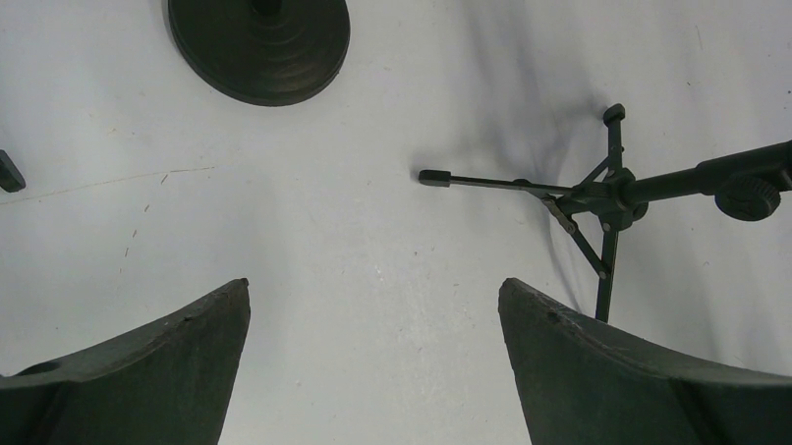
Exercise: find the lateral displacement from the fingertips to the tripod stand at (747, 177).
A. right by 167 mm
B. left by 167 mm
A
the depth at the tripod stand at (747, 177)?
A. 187 mm
B. 47 mm
C. 94 mm
D. 24 mm
A
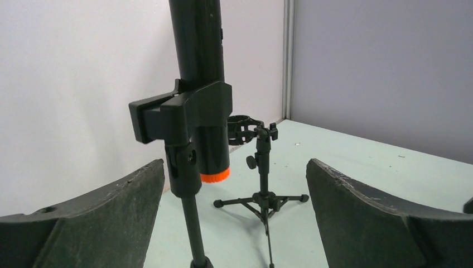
Exercise: find the lateral displacement from the fingertips to the shock-mount stand at (270, 201).
A. left by 58 mm
B. right by 58 mm
B
the depth at the shock-mount stand at (270, 201)?
A. 421 mm
B. 194 mm
A
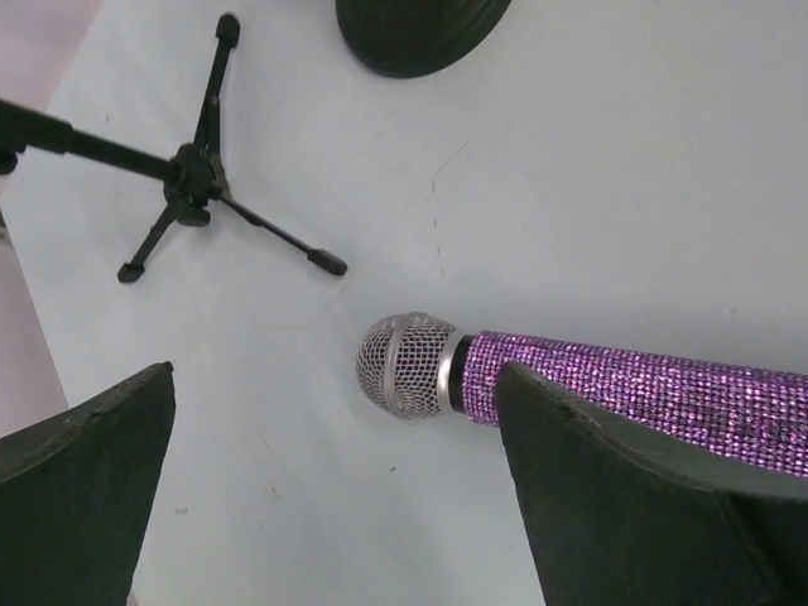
Exercise: find the lateral displacement from the fingertips to the purple microphone.
A. right by 140 mm
B. left by 140 mm
A
the depth at the purple microphone?
A. 80 mm
B. 168 mm
B
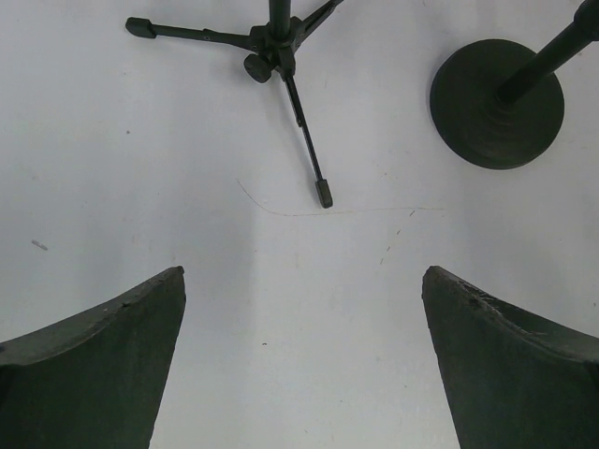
Exercise: find the lateral displacement from the fingertips to the tripod at (273, 41).
A. left by 22 mm
B. right by 22 mm
A
the depth at the shock-mount stand at (496, 97)?
A. 546 mm
B. 319 mm
B
